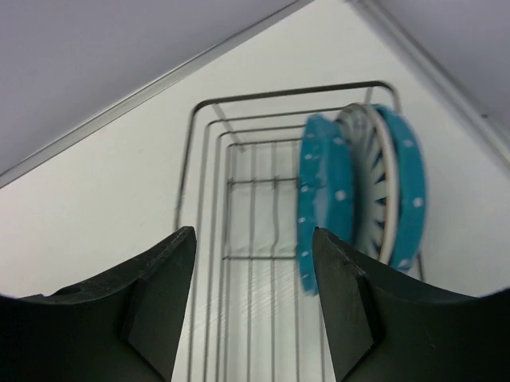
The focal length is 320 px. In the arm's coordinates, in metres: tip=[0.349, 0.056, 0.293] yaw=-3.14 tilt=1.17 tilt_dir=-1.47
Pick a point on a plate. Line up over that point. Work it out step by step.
Plate: at (365, 130)
Going straight down, the gripper lands at: (306, 268)
Offset right in the image ~ 0.076 m
Offset up in the image ~ 0.119 m
Image right, in the arm's axes = (cos(yaw), sin(yaw)) = (cos(-3.14), sin(-3.14)) = (-1.000, -0.002)
Image up, in the arm's axes = (-sin(yaw), cos(yaw)) = (0.002, -1.000)
Move = offset right * image right + offset up * image up = 0.076 * (-1.000, -0.002) + 0.119 * (0.002, -1.000) = (-0.076, -0.119) m
New position = tip + move = (0.349, 0.056) + (-0.076, -0.119) = (0.273, -0.063) m
Distance to move = sqrt((-0.076)**2 + (-0.119)**2) = 0.141 m
Lined up already (within 0.02 m)? 0.141 >= 0.02, so no
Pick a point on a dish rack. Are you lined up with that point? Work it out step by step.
Dish rack: at (253, 329)
Going straight down, the gripper lands at: (306, 268)
Offset right in the image ~ -0.072 m
Offset up in the image ~ -0.079 m
Image right, in the arm's axes = (cos(yaw), sin(yaw)) = (cos(-3.14), sin(-3.14)) = (-1.000, -0.002)
Image up, in the arm's axes = (-sin(yaw), cos(yaw)) = (0.002, -1.000)
Move = offset right * image right + offset up * image up = -0.072 * (-1.000, -0.002) + (-0.079) * (0.002, -1.000) = (0.072, 0.079) m
New position = tip + move = (0.349, 0.056) + (0.072, 0.079) = (0.421, 0.135) m
Distance to move = sqrt(0.072**2 + 0.079**2) = 0.107 m
Lined up (within 0.02 m)? 0.107 >= 0.02, so no
